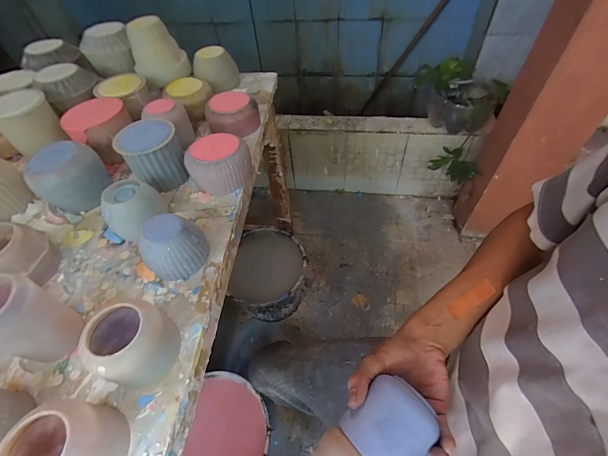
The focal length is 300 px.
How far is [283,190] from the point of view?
3.448 feet

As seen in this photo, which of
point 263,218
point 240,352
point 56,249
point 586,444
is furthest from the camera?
point 263,218

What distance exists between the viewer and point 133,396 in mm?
335

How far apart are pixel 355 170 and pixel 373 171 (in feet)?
0.275

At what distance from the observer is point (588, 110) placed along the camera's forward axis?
0.823 meters

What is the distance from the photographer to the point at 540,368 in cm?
25.3

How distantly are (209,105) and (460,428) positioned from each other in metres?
0.647

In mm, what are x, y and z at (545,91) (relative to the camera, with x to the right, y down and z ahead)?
(634, -357, 793)

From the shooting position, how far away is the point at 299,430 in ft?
3.132

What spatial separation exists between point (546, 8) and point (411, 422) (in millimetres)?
1443

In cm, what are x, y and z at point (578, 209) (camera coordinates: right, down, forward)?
(26.6, -1.9, 29.3)

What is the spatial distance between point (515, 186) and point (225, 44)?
1.680m

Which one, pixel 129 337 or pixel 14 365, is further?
pixel 14 365

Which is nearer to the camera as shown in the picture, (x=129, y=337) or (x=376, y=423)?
(x=376, y=423)

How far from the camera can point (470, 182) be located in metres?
1.224

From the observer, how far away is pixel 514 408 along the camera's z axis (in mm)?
269

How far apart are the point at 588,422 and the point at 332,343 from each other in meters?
0.430

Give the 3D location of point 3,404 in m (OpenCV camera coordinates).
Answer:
(-0.295, 0.173, 0.301)

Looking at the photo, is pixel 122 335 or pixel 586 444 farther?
pixel 122 335

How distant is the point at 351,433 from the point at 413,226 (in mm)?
1228

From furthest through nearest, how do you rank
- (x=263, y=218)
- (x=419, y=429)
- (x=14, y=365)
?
(x=263, y=218) > (x=14, y=365) > (x=419, y=429)

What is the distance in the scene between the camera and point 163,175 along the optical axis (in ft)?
1.670

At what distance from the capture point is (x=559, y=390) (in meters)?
0.237
